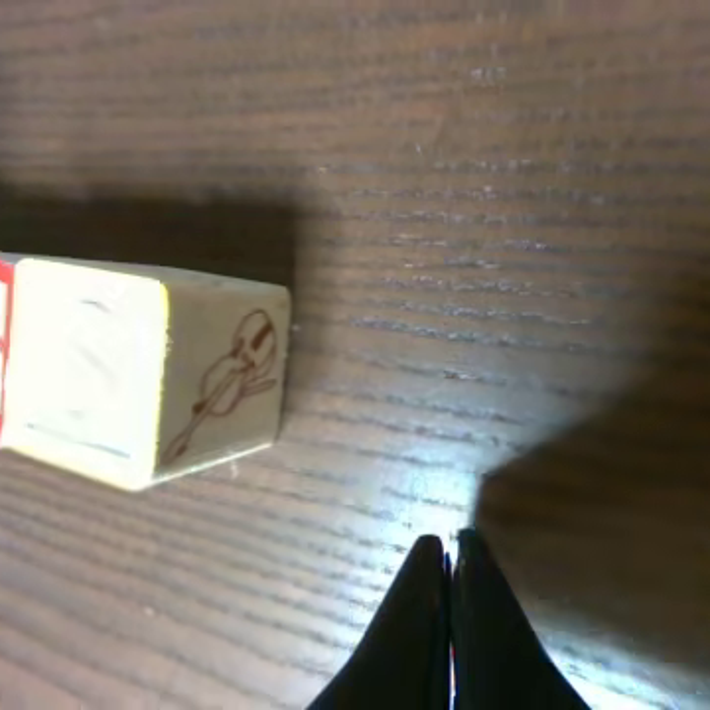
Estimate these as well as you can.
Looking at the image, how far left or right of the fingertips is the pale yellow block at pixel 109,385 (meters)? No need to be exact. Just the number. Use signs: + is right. -0.05
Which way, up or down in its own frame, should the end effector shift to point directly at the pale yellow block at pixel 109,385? up
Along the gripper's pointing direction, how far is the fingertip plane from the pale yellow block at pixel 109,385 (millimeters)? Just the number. 8
